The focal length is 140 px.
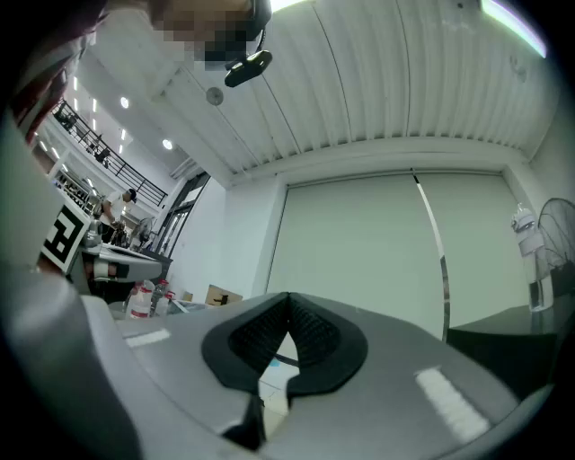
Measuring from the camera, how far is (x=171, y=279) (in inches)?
77.55

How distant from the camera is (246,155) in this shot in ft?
6.661

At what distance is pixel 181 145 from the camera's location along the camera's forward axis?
159.1cm

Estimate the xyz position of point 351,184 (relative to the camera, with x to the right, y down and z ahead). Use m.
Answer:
(0.793, -0.532, 1.591)

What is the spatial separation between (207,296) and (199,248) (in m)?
0.910

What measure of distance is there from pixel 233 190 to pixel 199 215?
99.8cm

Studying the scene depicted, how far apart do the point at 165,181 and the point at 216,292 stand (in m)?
6.891

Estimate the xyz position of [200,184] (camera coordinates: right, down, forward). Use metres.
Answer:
(-3.450, -1.641, 4.640)

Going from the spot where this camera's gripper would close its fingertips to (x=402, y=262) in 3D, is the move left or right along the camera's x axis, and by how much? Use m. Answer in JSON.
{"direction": "right", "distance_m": 1.006}

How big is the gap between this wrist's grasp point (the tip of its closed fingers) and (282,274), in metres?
1.383

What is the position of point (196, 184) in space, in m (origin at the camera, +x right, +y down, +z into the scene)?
(-3.905, -1.767, 4.935)

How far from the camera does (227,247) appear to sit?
1685 mm

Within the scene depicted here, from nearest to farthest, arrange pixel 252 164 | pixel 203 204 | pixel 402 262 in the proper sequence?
pixel 402 262
pixel 252 164
pixel 203 204

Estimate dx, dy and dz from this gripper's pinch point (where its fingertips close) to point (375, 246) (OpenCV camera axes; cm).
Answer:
(82.0, 13.7, 104.6)

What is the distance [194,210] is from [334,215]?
10.083ft

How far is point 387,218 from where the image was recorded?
1212 mm

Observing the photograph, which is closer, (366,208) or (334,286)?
(334,286)

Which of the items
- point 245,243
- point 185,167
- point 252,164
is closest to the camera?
point 245,243

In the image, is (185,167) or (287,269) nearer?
(287,269)

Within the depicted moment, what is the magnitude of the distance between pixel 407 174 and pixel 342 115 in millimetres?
1071

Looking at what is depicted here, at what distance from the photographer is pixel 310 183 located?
1.878m

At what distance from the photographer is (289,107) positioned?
4.188 feet

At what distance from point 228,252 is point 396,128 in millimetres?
2649

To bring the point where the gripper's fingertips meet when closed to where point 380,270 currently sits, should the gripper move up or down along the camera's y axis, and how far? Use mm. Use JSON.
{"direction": "down", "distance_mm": 339}

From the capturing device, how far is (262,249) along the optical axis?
1449mm

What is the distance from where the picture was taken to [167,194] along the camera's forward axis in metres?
5.122
